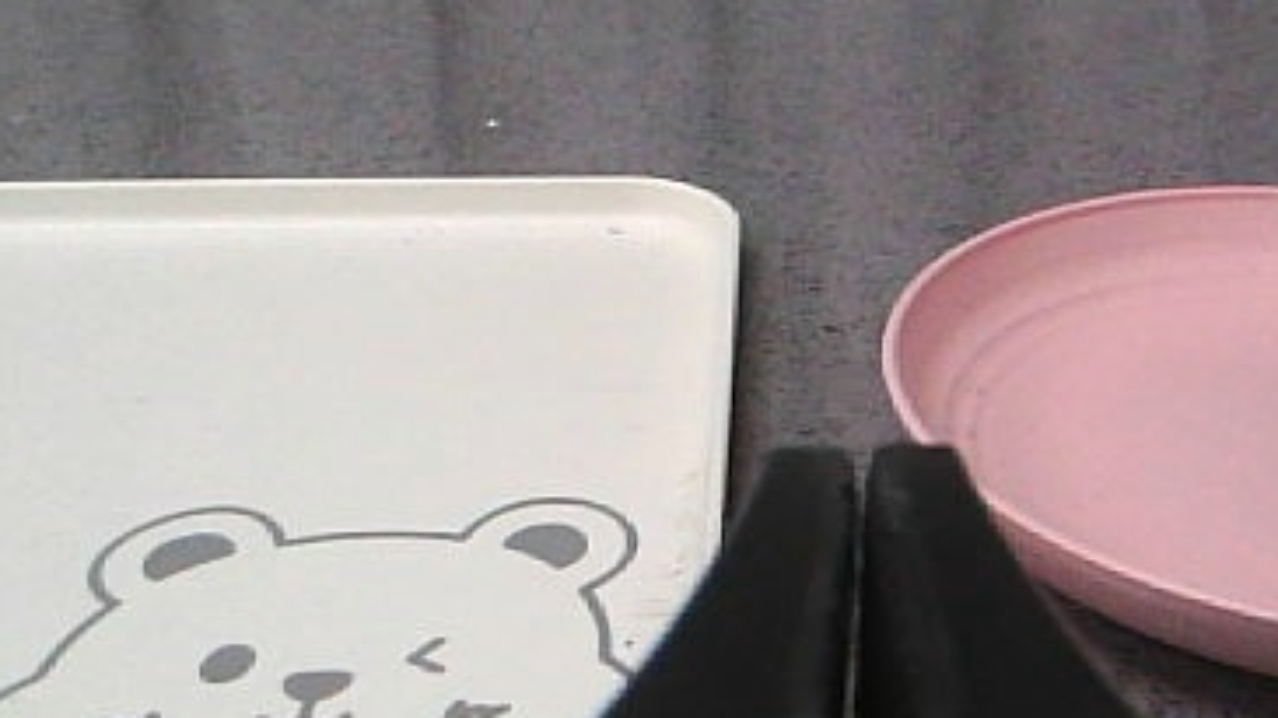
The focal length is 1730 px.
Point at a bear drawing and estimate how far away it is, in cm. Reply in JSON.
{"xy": [260, 684], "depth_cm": 30.6}
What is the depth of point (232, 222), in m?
0.50
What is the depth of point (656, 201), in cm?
49.9
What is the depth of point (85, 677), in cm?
30.8
